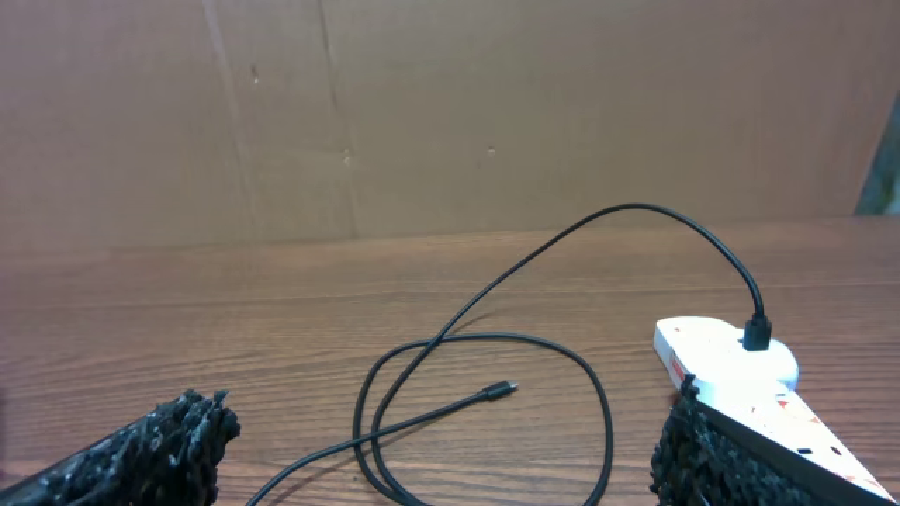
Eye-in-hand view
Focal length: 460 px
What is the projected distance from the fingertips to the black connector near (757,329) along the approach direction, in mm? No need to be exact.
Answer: Moving straight along its axis, the tool tip reaches the level of the black connector near (757,329) after 166 mm.
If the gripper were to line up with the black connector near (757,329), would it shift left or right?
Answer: Compared with the jaws, the black connector near (757,329) is off to the right.
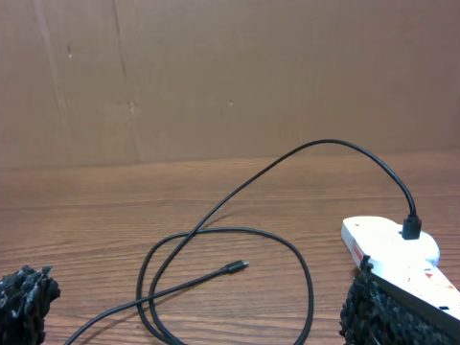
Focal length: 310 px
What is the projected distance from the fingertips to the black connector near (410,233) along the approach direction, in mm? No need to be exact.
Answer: Moving straight along its axis, the tool tip reaches the level of the black connector near (410,233) after 164 mm.
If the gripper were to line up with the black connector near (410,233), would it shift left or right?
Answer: Compared with the jaws, the black connector near (410,233) is off to the right.
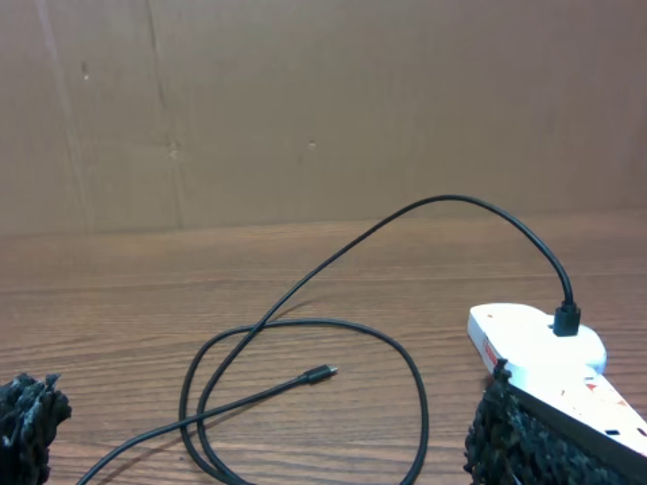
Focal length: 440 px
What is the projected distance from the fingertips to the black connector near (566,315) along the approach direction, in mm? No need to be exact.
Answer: Moving straight along its axis, the tool tip reaches the level of the black connector near (566,315) after 166 mm.
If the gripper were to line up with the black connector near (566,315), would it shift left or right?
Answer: Compared with the jaws, the black connector near (566,315) is off to the right.
